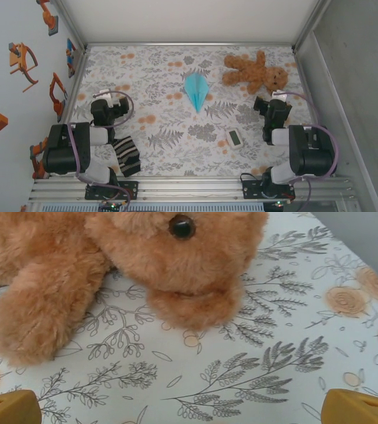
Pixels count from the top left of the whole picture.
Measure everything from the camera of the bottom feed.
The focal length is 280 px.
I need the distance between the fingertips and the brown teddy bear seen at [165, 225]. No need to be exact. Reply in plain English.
The gap from the gripper tips to the brown teddy bear seen at [165, 225] is around 10 cm.
